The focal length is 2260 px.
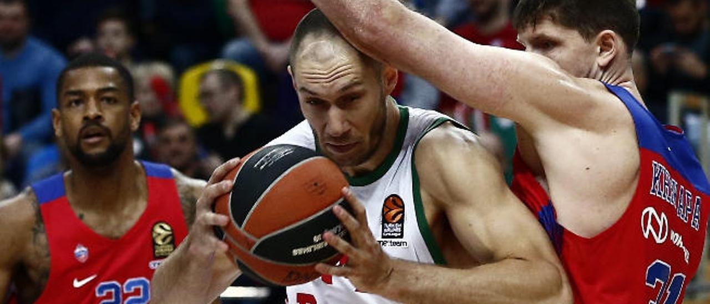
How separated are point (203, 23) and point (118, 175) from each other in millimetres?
9359

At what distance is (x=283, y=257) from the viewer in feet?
21.3

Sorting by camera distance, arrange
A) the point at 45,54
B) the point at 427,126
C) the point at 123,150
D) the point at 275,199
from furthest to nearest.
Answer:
the point at 45,54 → the point at 123,150 → the point at 427,126 → the point at 275,199

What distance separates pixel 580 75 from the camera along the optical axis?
743 cm

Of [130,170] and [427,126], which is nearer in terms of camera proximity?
[427,126]

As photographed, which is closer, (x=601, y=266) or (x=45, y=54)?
(x=601, y=266)

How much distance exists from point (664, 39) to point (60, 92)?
7.78m

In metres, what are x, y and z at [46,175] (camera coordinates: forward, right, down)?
(15.90, -2.17, 0.17)

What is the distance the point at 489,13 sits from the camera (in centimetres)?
1625

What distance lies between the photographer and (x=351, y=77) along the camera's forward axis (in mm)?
7359

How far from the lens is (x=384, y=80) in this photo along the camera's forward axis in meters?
7.74

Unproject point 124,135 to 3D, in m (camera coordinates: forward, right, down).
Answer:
(10.65, -1.09, -0.08)

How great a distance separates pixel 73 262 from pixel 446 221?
119 inches

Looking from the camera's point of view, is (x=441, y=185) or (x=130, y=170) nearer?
(x=441, y=185)

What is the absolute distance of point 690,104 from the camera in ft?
48.8

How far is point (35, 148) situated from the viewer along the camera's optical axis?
17.4m

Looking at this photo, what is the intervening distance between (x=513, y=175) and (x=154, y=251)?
306 cm

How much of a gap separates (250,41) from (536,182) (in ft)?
37.4

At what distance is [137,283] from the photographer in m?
10.3

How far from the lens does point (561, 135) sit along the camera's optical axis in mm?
6906

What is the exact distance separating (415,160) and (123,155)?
3190 millimetres

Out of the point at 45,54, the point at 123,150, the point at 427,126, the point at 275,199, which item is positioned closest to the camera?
the point at 275,199

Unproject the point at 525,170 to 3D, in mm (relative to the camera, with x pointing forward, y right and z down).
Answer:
(7625, 576, 63)
